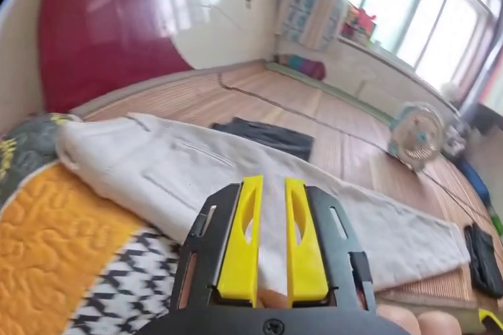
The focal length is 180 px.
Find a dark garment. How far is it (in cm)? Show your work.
Location: (297, 144)
Endpoints: (230, 122), (310, 149)
Apparent size = √((310 − 230)² + (149 − 122)²) = 84 px
Actual size ≈ 26.6 cm
Depth = focal length × actual size ÷ apparent size = 180 × 26.6 ÷ 84 = 57.0 cm
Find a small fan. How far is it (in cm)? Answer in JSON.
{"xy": [416, 139], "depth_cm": 79.2}
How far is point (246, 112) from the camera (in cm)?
72.2
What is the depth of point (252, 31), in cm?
106.6
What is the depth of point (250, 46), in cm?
113.5
